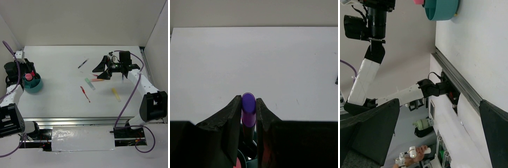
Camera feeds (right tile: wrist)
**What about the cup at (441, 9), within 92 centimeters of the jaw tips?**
yes

